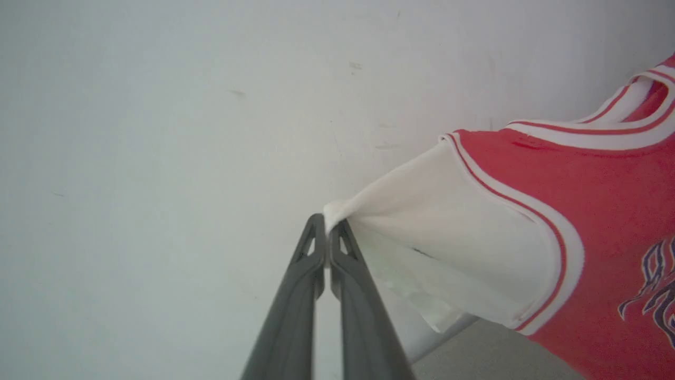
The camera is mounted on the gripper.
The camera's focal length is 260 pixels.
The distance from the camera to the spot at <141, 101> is 260 millimetres.
